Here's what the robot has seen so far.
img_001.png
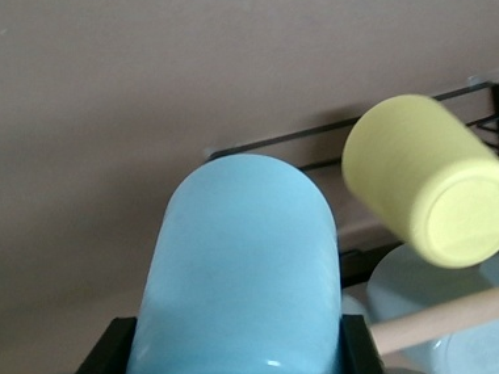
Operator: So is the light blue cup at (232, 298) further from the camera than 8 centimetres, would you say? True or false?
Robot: true
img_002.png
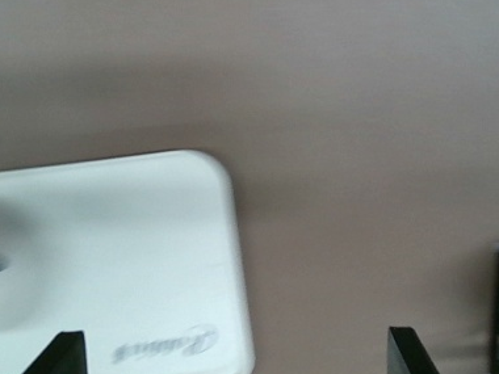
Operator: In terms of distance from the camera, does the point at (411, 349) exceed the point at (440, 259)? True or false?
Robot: false
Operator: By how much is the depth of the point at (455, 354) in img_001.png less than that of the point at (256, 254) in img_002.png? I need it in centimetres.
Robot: 16.3 centimetres
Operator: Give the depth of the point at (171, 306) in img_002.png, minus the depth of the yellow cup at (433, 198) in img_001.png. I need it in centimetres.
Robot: 21.8 centimetres
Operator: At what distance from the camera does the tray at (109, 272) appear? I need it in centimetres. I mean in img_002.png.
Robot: about 43.2 centimetres
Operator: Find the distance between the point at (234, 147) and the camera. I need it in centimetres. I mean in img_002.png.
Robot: about 40.3 centimetres
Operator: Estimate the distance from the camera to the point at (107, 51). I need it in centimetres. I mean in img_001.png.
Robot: about 34.9 centimetres
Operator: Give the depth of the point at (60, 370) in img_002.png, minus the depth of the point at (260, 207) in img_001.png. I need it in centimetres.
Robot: -2.9 centimetres
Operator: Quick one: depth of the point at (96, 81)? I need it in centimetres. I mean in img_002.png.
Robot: about 38.7 centimetres
